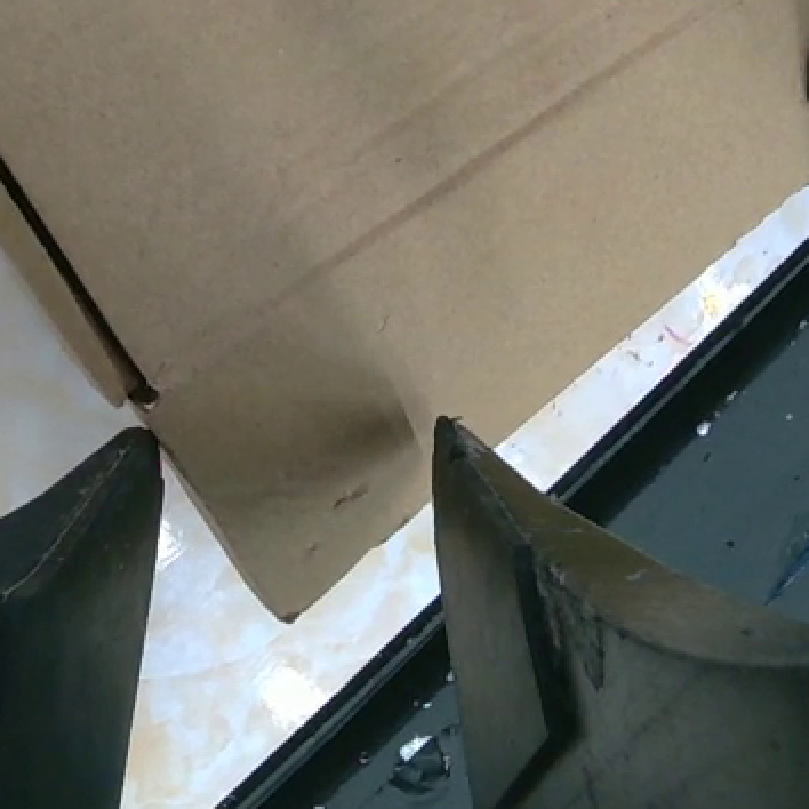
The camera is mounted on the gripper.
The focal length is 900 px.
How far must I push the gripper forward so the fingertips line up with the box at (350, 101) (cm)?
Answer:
3.3 cm
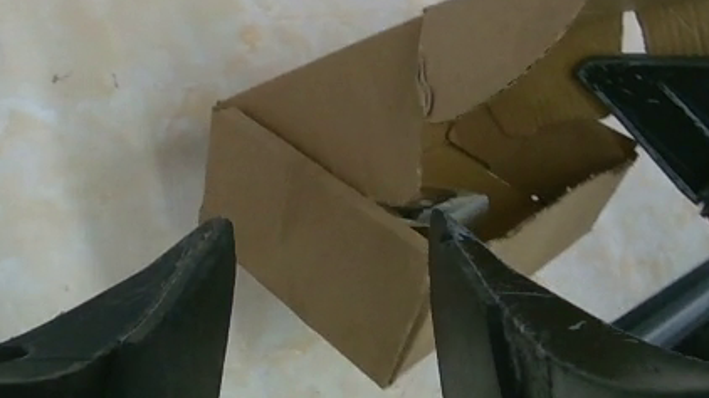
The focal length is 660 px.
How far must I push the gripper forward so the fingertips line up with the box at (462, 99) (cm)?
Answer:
2.9 cm
